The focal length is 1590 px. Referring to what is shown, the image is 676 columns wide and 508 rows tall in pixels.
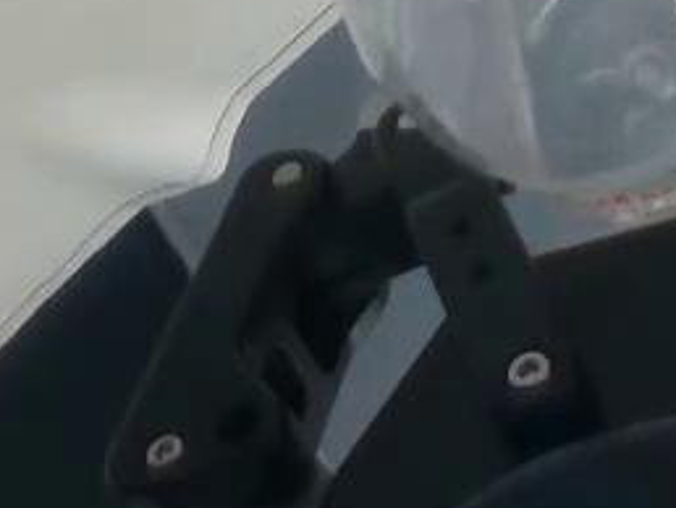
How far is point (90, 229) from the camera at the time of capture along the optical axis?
2.637ft

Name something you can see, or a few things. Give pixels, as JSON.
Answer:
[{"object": "bottle", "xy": [546, 1]}]

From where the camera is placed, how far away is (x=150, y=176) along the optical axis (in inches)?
30.45

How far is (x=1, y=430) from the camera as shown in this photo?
3.447 ft

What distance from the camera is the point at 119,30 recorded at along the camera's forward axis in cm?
60.8
